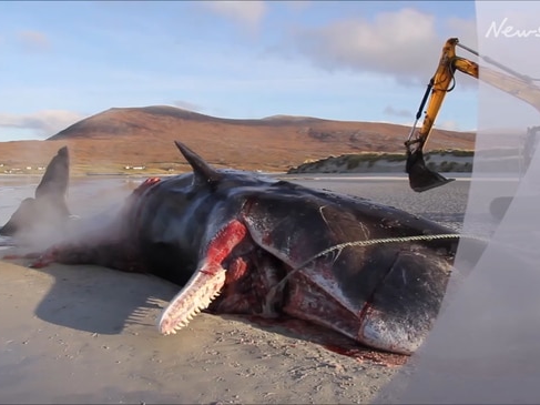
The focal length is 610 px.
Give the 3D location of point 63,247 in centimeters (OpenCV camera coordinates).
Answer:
(-193, 42, 561)

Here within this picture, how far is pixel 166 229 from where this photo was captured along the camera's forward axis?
5.11 metres

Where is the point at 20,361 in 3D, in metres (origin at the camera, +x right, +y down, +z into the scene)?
(-1.21, 0.77, 2.90)

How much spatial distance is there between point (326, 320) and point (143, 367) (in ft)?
4.11

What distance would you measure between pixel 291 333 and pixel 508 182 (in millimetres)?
10768

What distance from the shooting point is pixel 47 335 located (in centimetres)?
336

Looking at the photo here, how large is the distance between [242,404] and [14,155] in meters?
3.20

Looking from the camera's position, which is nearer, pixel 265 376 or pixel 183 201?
pixel 265 376

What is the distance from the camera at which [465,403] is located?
8.94ft

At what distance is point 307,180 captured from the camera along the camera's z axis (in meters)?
24.9

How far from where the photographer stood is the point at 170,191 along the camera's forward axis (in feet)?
17.5

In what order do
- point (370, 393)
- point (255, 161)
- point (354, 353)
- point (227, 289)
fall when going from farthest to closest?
point (255, 161) → point (227, 289) → point (354, 353) → point (370, 393)

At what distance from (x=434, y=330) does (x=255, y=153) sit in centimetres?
520

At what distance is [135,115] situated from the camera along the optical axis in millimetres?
4297

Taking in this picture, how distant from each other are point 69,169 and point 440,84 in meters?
7.56

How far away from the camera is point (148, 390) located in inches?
107

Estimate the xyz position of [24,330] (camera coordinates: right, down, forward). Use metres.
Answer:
(-1.40, 0.73, 3.42)

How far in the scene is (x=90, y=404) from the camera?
2.52 metres

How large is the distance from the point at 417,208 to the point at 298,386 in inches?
405

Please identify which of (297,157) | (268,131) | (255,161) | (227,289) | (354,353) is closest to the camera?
(354,353)

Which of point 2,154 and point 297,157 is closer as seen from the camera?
point 2,154

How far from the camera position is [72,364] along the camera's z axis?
296cm

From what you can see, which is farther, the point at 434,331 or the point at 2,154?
the point at 2,154
